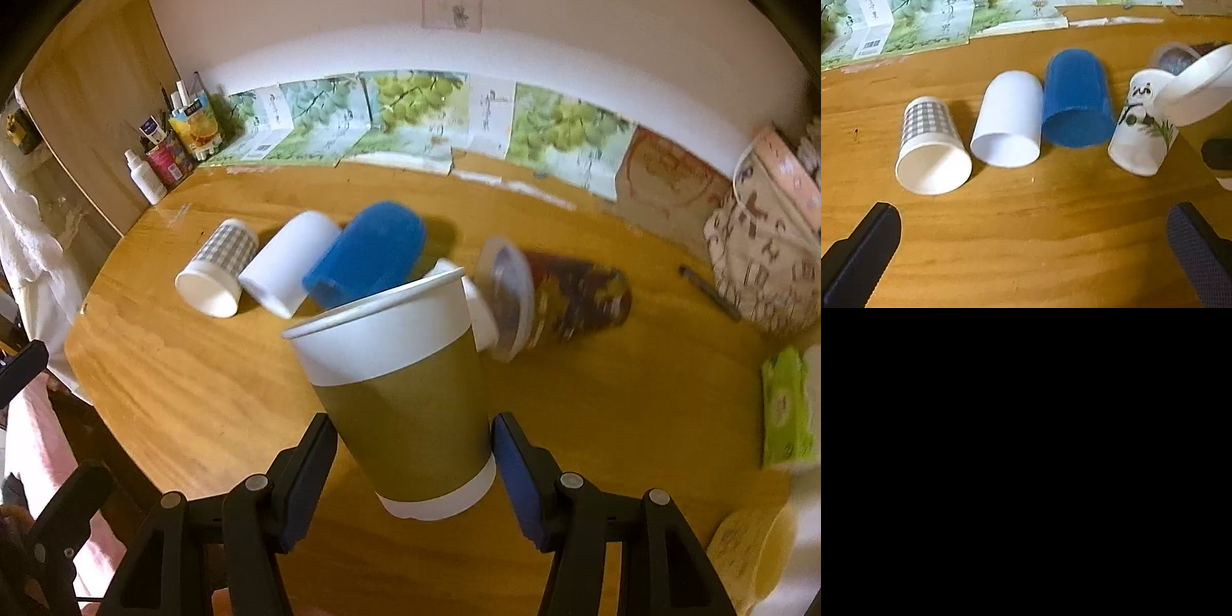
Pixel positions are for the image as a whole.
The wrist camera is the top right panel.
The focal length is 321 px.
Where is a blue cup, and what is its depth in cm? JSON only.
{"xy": [1077, 100], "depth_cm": 29.8}
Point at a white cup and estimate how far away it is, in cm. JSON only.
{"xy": [1009, 120], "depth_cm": 29.5}
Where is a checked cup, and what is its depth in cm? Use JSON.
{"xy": [931, 147], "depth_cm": 27.3}
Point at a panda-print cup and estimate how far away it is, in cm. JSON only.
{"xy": [1142, 125], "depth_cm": 27.5}
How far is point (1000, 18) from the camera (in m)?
0.505
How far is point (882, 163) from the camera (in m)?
0.342
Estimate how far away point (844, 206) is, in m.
0.306
